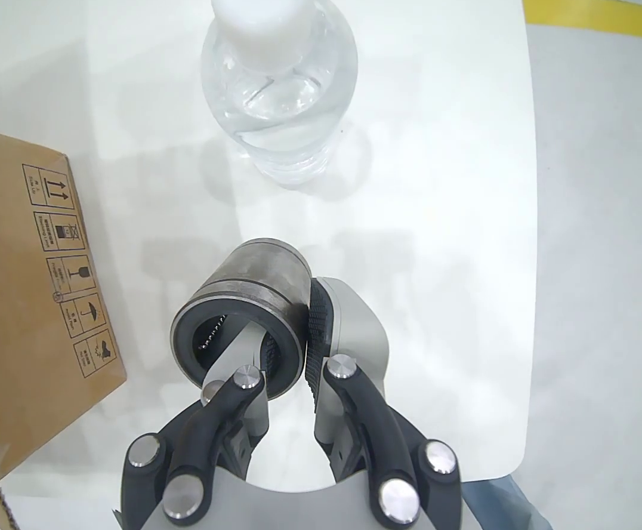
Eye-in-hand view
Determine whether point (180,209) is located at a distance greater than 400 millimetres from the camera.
no
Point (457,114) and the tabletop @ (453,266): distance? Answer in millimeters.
132 millimetres
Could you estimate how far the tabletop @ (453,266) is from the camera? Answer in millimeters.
277 millimetres
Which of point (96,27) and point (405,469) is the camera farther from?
point (96,27)
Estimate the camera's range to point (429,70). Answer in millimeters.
257 millimetres
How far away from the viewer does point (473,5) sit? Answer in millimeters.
251 millimetres
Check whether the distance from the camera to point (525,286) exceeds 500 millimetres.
no
